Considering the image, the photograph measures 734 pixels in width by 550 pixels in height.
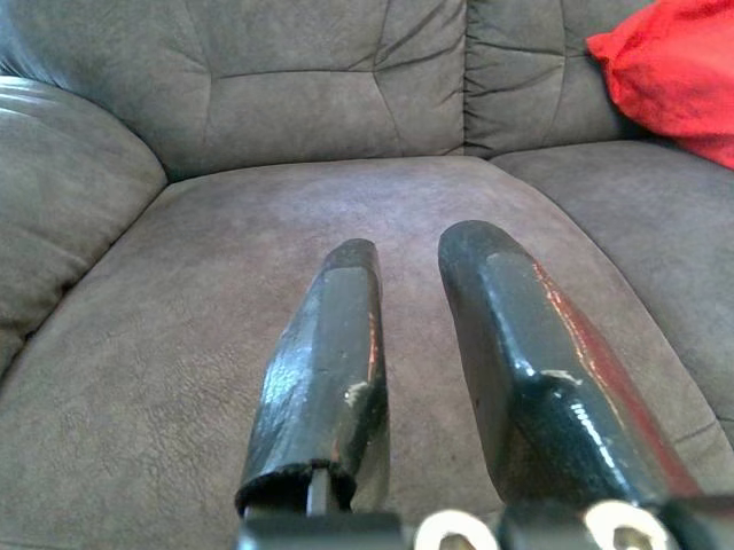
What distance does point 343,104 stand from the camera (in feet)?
2.103

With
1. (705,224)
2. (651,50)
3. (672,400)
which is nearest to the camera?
(672,400)

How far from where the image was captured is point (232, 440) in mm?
269

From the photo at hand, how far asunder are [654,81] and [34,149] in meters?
0.738

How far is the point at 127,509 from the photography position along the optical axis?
252 mm

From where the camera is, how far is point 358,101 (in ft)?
2.116

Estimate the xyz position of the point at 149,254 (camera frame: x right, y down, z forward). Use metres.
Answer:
(-0.195, -0.010, 0.410)

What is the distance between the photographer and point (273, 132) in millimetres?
630

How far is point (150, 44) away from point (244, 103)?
13.4 centimetres

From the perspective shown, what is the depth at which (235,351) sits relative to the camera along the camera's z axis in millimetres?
307

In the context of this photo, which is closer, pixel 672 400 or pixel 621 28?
pixel 672 400

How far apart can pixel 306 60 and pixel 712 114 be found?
1.676 ft

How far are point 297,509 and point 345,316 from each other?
0.027 m

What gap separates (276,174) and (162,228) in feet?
0.569

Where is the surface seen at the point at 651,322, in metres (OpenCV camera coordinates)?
(0.218, 0.044, 0.351)

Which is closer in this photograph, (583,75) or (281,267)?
(281,267)

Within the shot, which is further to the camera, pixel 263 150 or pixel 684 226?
pixel 263 150

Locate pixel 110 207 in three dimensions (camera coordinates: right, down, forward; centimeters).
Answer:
(-26.7, -6.0, 47.6)

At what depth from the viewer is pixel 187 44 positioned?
594mm

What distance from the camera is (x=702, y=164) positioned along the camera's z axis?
1.781 feet

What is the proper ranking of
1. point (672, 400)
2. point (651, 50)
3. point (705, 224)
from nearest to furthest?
point (672, 400) → point (705, 224) → point (651, 50)

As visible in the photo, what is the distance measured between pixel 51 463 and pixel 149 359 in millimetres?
76

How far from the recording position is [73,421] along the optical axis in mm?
275
